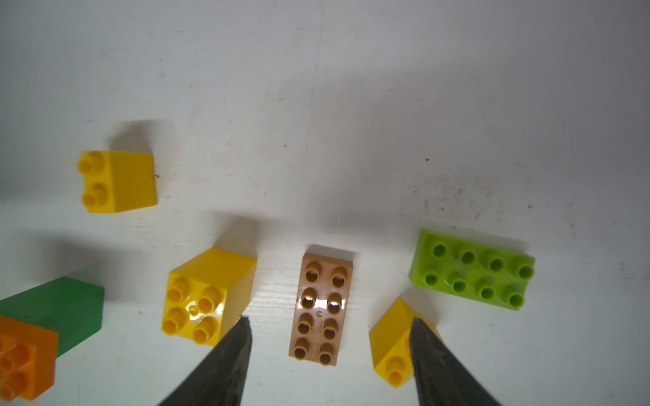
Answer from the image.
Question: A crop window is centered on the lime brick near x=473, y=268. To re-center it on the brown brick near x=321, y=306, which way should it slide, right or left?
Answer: left

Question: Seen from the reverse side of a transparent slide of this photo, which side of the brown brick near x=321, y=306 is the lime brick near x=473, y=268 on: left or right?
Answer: left

